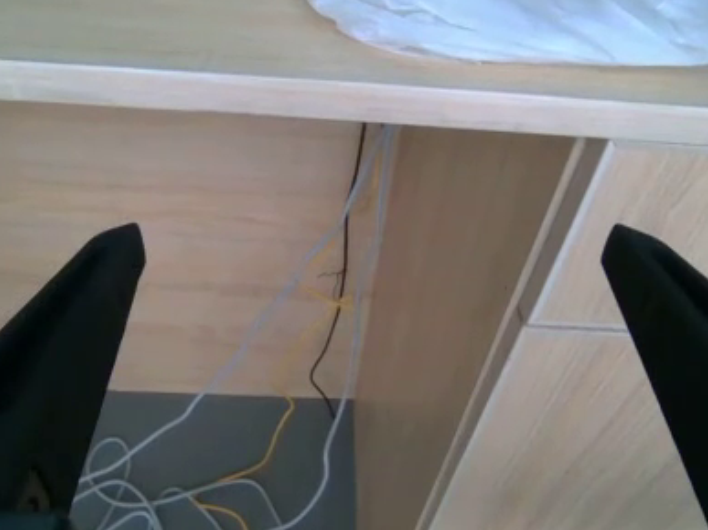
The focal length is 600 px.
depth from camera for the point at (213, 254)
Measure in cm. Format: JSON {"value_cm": 100.1}
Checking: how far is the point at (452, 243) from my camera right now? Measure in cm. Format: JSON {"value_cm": 54.2}
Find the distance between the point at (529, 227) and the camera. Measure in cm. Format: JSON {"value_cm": 37.0}
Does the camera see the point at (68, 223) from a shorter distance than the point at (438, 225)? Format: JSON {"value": false}
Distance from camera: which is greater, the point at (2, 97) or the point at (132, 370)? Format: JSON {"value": "point at (132, 370)"}
